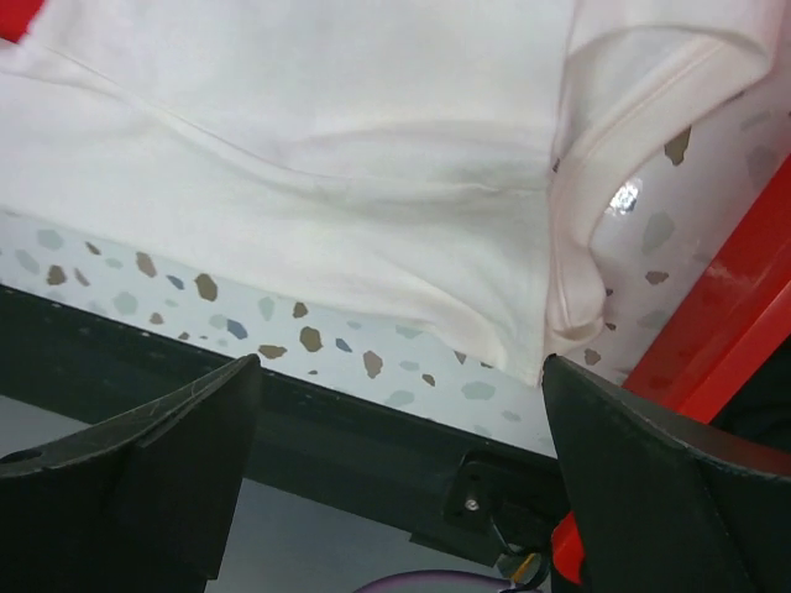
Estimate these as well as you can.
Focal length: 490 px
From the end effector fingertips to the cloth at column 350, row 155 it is 12.6 cm.
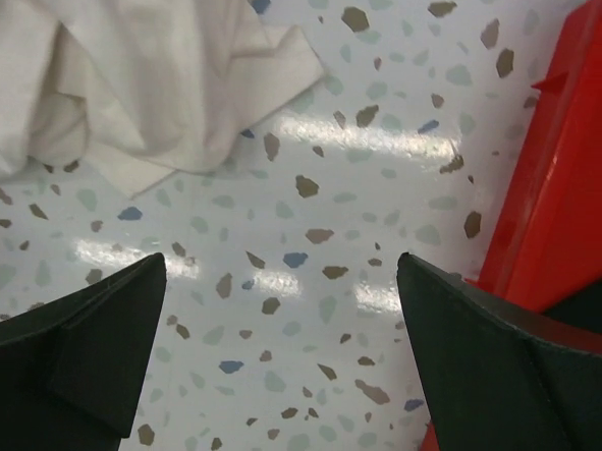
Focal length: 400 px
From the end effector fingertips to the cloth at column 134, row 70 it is 16.3 cm.
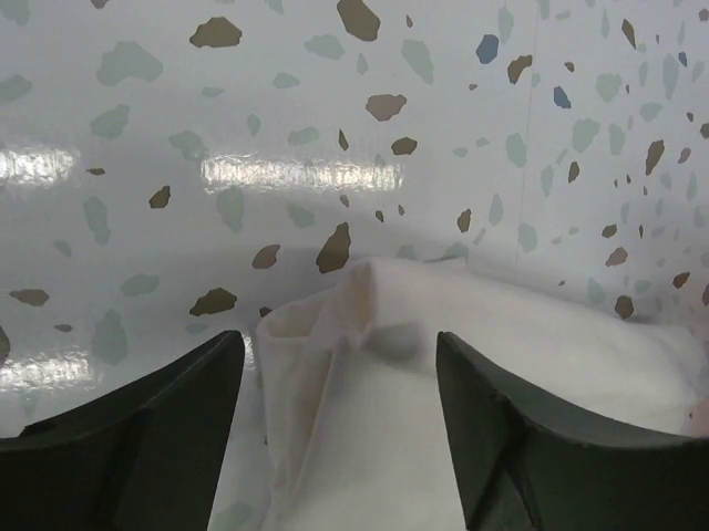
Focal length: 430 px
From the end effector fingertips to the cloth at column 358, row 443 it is 4.6 cm.
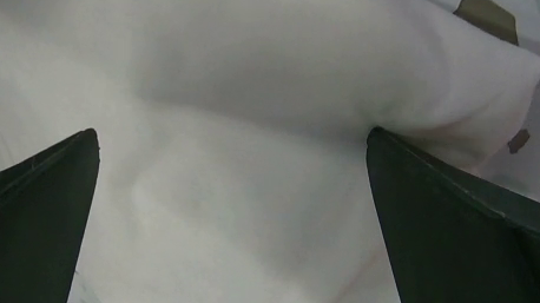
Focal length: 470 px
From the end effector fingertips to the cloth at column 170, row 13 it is 5.8 cm.
